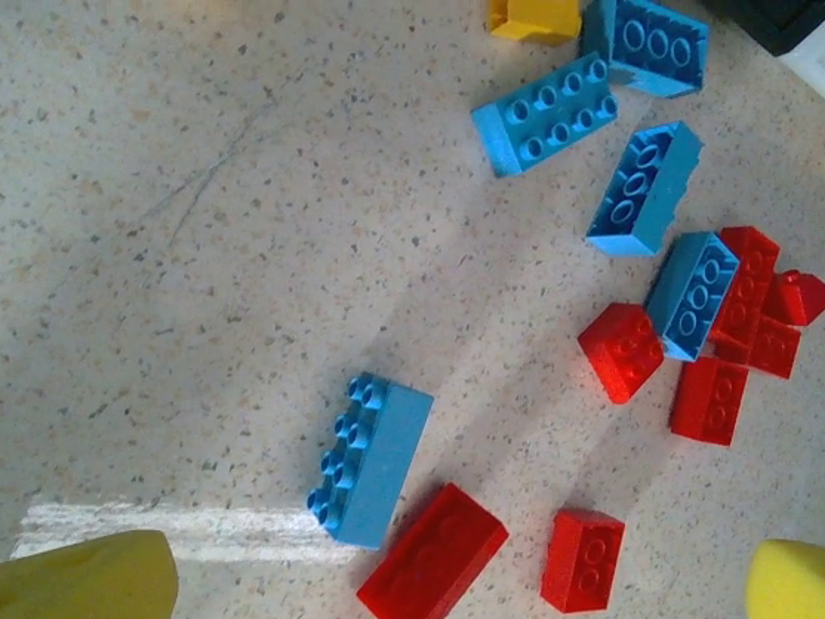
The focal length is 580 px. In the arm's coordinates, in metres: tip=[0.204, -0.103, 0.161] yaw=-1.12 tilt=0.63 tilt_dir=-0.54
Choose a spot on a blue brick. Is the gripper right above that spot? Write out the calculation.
Blue brick: at (369, 459)
Going straight down, the gripper lands at: (253, 394)
Gap right in the picture: about 0.034 m
Gap up in the picture: about -0.023 m
Picture right, in the arm's axes = (cos(yaw), sin(yaw)) = (cos(-1.12), sin(-1.12)) = (0.436, -0.900)
Picture up, in the arm's axes = (-sin(yaw), cos(yaw)) = (0.900, 0.436)
Move = gap right * picture right + gap up * picture up = 0.034 * (0.436, -0.900) + (-0.023) * (0.900, 0.436) = (-0.006, -0.041) m
New position = tip + move = (0.204, -0.103) + (-0.006, -0.041) = (0.198, -0.144) m
Length of the move = sqrt((-0.006)^2 + (-0.041)^2) = 0.041 m
Lined up (within 0.02 m)? 0.041 >= 0.02, so no
